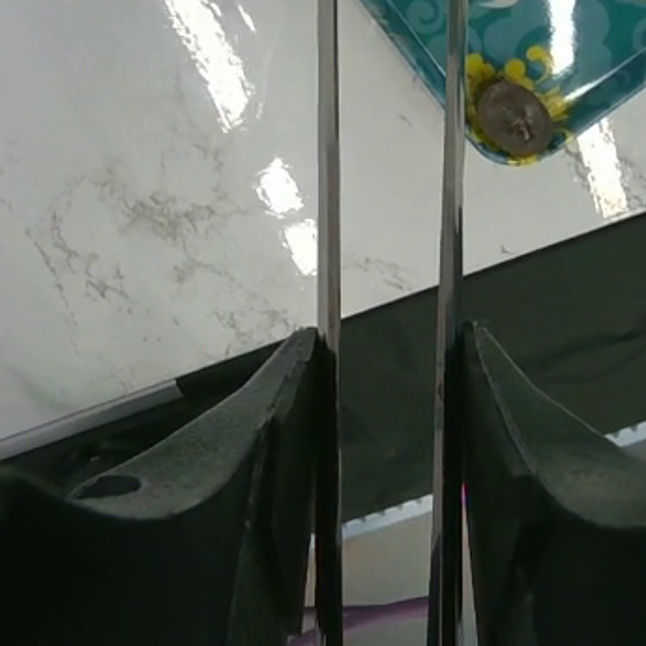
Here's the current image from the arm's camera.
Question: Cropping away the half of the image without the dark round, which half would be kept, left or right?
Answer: Right.

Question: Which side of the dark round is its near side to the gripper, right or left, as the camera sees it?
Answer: Left.

